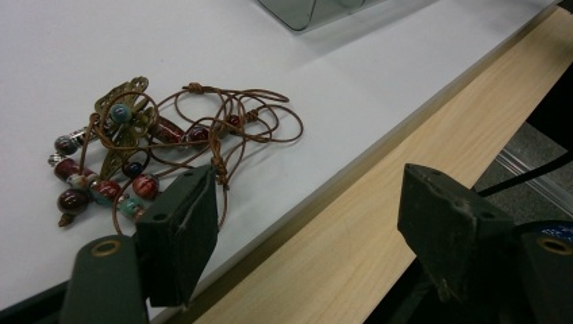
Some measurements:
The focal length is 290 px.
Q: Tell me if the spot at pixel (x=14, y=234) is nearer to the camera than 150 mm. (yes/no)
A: Yes
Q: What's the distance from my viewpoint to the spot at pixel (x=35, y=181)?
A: Approximately 118 mm
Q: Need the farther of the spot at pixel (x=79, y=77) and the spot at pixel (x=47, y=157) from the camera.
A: The spot at pixel (x=79, y=77)
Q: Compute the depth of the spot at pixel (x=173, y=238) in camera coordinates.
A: Approximately 59 mm
